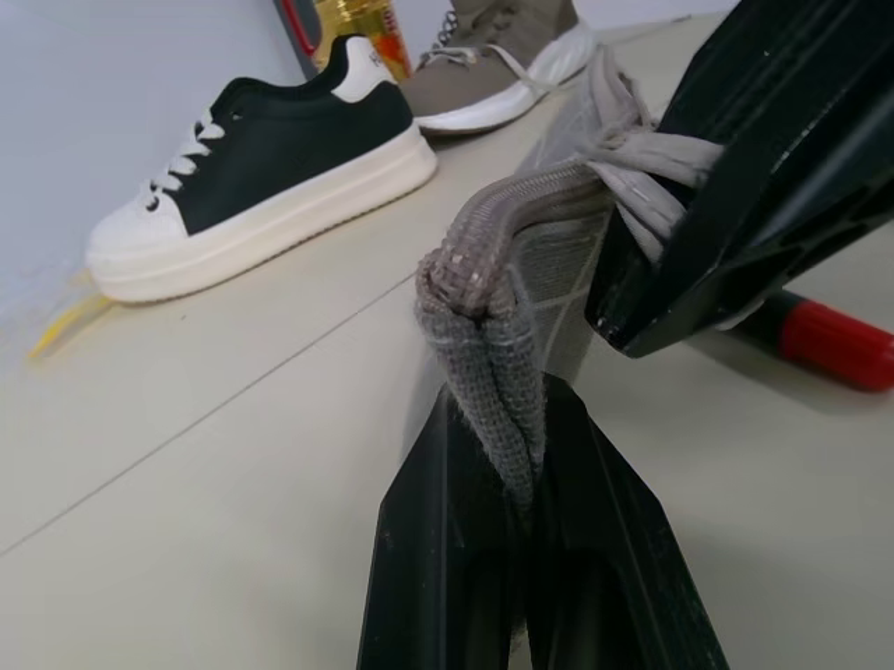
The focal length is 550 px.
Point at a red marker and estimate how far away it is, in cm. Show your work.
Position in the image: (799, 328)
Endpoints: (810, 366), (833, 310)
Apparent span = √((833 - 810)² + (366 - 310)²) = 61 px
Physical span ≈ 1.8 cm
Depth = focal length · physical span / apparent span = 550 · 1.8 / 61 = 16.2 cm
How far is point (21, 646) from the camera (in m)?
0.170
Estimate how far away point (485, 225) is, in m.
0.065
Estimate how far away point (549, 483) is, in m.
0.063
